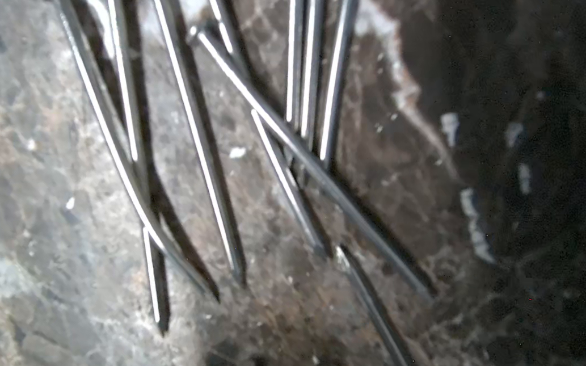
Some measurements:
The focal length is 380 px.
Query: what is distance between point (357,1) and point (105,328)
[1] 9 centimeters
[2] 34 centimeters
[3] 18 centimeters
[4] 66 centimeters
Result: 1
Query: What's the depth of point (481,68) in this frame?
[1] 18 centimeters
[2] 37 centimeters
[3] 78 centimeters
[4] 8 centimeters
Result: 4
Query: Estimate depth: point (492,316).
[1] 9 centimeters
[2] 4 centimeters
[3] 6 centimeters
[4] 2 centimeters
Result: 1
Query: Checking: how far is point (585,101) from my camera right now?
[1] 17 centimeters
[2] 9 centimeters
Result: 2
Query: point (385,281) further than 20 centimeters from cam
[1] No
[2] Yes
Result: 1
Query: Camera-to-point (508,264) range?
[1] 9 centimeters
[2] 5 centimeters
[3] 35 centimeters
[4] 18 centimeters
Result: 1
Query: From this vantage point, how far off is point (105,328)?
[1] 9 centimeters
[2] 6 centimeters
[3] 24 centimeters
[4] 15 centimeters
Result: 1
